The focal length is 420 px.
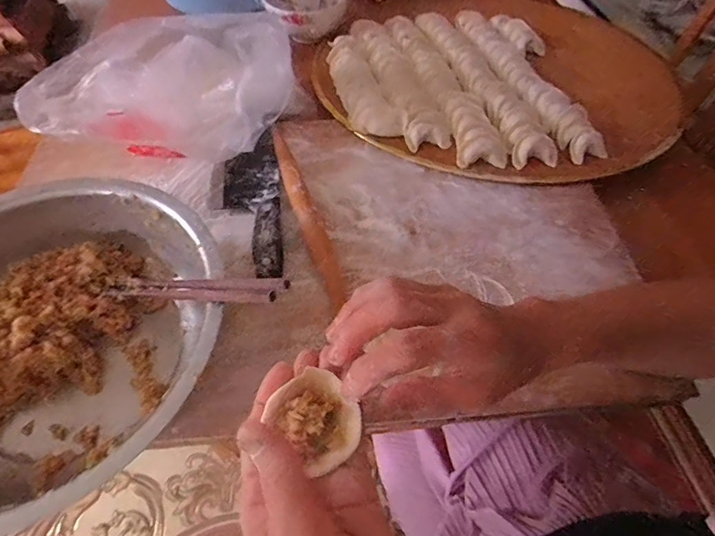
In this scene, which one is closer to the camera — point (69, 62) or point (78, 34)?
point (69, 62)

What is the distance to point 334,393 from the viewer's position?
0.254m

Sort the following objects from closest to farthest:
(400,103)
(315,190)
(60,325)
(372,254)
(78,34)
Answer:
(60,325) < (372,254) < (315,190) < (400,103) < (78,34)

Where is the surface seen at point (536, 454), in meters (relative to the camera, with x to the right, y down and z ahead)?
(0.243, 0.253, 0.573)

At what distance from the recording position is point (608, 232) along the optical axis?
17.80 inches

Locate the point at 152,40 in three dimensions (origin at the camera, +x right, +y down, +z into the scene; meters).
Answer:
(-0.245, -0.271, 0.500)

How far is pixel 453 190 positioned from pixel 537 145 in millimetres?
118

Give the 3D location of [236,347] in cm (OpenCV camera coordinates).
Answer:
(-11.0, 7.2, 38.1)

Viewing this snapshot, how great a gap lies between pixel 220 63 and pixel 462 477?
665 mm

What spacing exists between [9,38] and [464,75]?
1.850 metres

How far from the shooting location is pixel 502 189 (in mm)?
488

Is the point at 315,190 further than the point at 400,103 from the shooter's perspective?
No

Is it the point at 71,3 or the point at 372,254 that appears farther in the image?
the point at 71,3

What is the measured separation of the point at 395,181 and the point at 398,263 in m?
0.117

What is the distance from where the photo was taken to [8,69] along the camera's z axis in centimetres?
163.8

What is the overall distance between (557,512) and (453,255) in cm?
30.9

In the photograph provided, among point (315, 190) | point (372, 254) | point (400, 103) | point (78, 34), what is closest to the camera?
point (372, 254)

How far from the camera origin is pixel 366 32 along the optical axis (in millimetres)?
663

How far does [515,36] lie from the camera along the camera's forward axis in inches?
25.92

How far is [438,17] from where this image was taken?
698 millimetres

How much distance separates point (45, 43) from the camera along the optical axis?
5.876 ft

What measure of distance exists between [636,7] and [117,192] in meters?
1.747

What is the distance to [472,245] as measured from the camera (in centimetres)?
44.9
